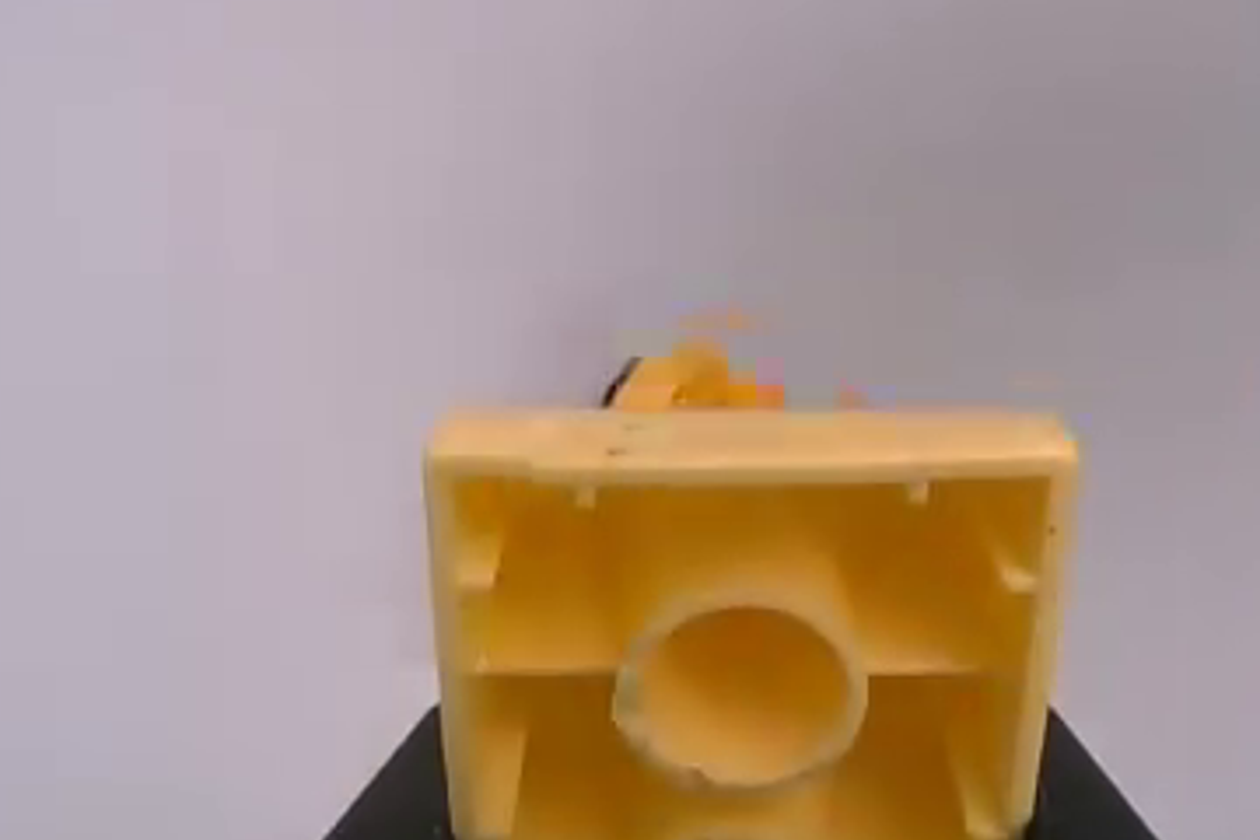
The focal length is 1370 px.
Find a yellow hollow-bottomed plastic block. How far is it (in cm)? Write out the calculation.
Location: (747, 642)
Edge pixels: (449, 761), (1037, 761)
Apparent size = 1037 - 449 = 588 px
Real size: about 3.0 cm
Distance = focal length * real size / apparent size = 1370 * 3.0 / 588 = 7.0 cm
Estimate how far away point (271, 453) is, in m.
0.330
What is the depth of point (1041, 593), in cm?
6.7
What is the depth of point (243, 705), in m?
0.302
